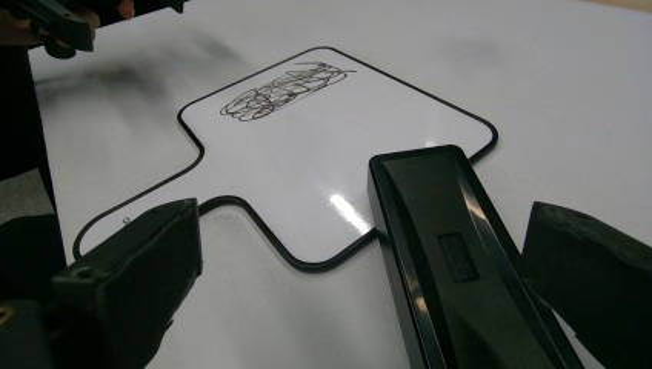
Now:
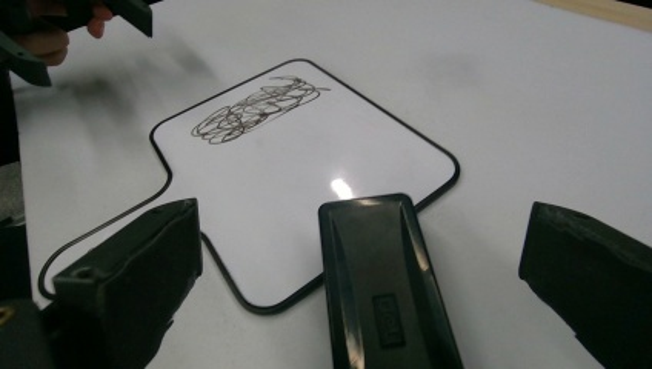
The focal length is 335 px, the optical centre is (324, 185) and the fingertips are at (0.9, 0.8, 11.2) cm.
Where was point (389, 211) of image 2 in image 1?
[444, 160]
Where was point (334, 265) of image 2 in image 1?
[393, 209]
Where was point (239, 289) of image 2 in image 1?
[285, 249]
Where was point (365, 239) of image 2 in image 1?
[422, 184]
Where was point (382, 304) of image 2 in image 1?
[448, 243]
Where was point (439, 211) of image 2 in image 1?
[482, 172]
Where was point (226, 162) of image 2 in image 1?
[259, 136]
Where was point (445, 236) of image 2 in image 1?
[491, 193]
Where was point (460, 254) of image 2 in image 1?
[510, 210]
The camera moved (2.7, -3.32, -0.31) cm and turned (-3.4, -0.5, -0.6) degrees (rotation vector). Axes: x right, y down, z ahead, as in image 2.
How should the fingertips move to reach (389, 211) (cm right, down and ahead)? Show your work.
Same point in image 1: (444, 160)
Lens distortion: small
Without the rotation = (444, 160) rotated by (3.4, 0.5, 0.6) degrees = (448, 141)
Shift in y = 141 - 211 = -70 px
Pixels from centre = 141 - 185 = -44 px
Depth = (focal length * move down - pixels from centre * move ahead) / shift = (335 * (-3.32) - (-44) * (-0.31)) / (-70) = (-1112.2 - 13.64) / (-70) = -1125.84 / (-70) = 16.1 cm
Right of the camera = (x - centre x) * depth / focal length = (389 - 324) * 16.1 / 335 = 3.1 cm
Down from the camera = (y - centre y) * depth / focal length = (211 - 185) * 16.1 / 335 = 1.2 cm
Offset = (right, down, depth) - fingertips = (3.1, 1.2, 16.1) - (0.9, 0.8, 11.2) = (2.2, 0.4, 4.9) cm
Between the fingers? no
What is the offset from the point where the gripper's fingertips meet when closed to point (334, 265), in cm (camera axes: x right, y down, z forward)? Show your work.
Same point in image 1: (393, 209)
Lens distortion: small
Without the rotation = (393, 209) rotated by (3.4, 0.5, 0.6) degrees = (396, 190)
Shift in y = 190 - 265 = -75 px
Pixels from centre = 190 - 185 = 5 px
Depth = (focal length * move down - pixels from centre * move ahead) / shift = (335 * (-3.32) - 5 * (-0.31)) / (-75) = (-1112.2 - (-1.55)) / (-75) = -1110.65 / (-75) = 14.8 cm
Right of the camera = (x - centre x) * depth / focal length = (334 - 324) * 14.8 / 335 = 0.4 cm
Down from the camera = (y - centre y) * depth / focal length = (265 - 185) * 14.8 / 335 = 3.5 cm
Offset = (right, down, depth) - fingertips = (0.4, 3.5, 14.8) - (0.9, 0.8, 11.2) = (-0.5, 2.7, 3.6) cm
Between the fingers? no
